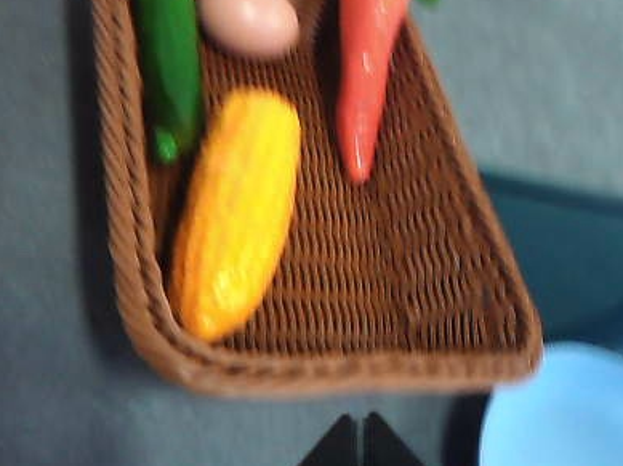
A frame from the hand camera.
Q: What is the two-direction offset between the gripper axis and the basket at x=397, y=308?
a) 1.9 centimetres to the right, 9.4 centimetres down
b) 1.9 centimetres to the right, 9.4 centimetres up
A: a
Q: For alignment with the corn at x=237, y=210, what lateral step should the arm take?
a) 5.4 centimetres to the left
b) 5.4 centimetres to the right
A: a
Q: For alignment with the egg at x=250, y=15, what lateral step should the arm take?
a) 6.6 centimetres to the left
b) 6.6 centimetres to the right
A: a
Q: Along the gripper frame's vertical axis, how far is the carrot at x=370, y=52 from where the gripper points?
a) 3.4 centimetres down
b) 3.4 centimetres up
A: b
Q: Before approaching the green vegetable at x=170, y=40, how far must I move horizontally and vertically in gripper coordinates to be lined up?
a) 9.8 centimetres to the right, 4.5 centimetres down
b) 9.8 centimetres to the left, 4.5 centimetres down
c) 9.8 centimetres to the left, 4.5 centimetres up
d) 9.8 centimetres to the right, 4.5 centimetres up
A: c
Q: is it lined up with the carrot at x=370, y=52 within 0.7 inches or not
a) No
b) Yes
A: a
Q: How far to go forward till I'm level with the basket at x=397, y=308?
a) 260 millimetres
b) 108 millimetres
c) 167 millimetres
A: a
